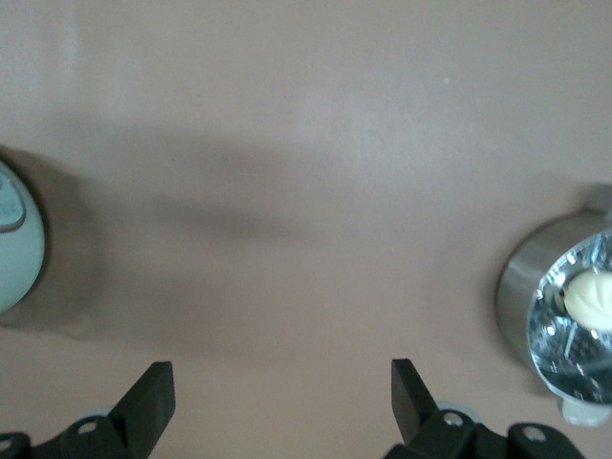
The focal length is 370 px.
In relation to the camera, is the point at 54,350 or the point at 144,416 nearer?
the point at 144,416

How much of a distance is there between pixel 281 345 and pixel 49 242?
352mm

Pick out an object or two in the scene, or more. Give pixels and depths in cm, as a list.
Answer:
- white bun (593, 296): 46.1 cm

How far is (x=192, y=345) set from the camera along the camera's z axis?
0.533 m

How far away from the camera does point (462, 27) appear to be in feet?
1.416

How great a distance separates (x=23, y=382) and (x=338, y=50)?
65.4 centimetres

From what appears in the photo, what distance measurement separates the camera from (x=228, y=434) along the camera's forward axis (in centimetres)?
56.6

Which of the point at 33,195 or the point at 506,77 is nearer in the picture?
the point at 506,77

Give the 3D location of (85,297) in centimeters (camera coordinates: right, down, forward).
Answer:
(-31.6, 9.5, 52.0)

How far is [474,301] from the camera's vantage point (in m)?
0.510

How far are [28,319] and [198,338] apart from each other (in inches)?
9.79

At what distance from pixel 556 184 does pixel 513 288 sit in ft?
0.477

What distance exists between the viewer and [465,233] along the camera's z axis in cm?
48.9

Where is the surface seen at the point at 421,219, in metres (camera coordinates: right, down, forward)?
(0.148, -0.015, 0.486)

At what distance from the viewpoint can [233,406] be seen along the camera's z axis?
555 millimetres

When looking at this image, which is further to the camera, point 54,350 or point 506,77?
point 54,350

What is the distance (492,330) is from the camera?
0.520 m

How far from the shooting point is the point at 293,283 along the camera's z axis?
1.671 ft
